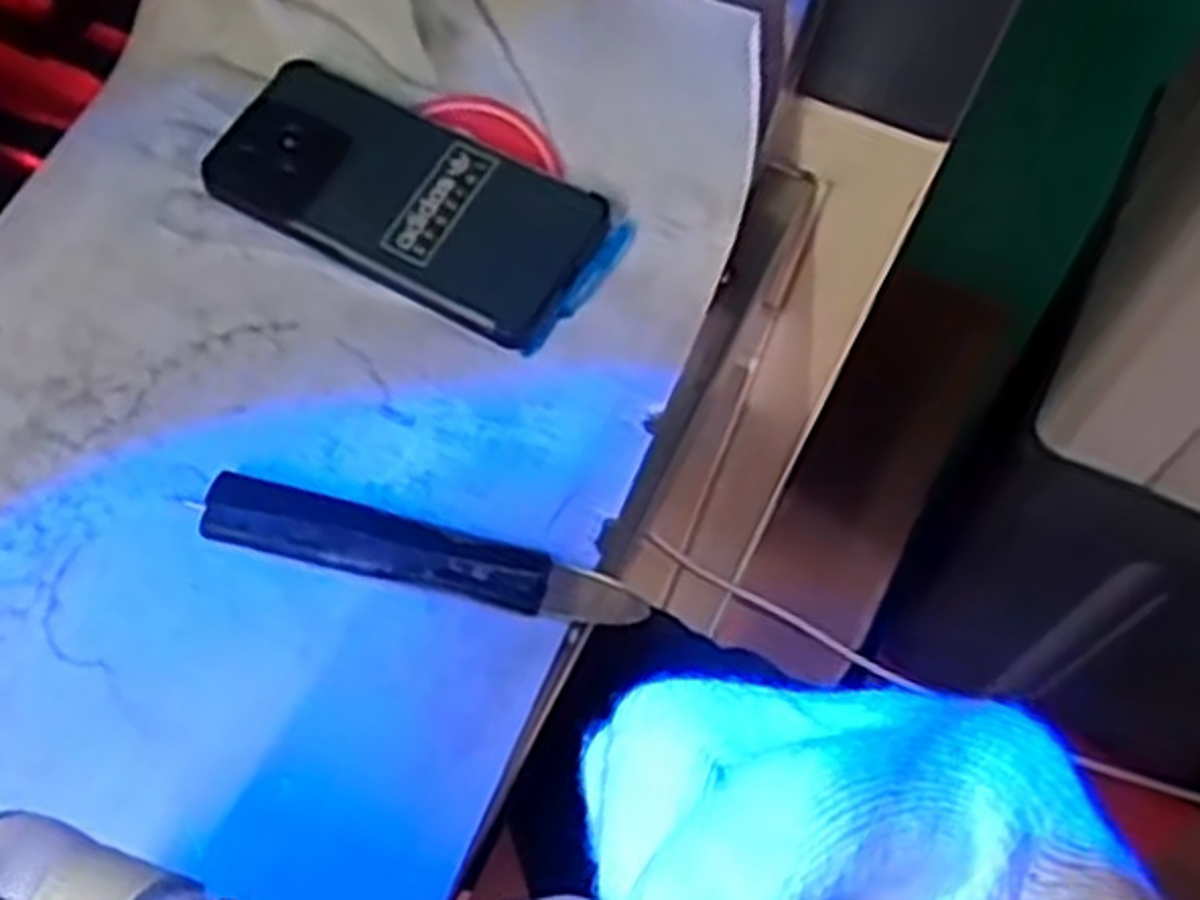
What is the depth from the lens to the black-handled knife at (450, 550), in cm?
49.8
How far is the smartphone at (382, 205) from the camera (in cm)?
56.3
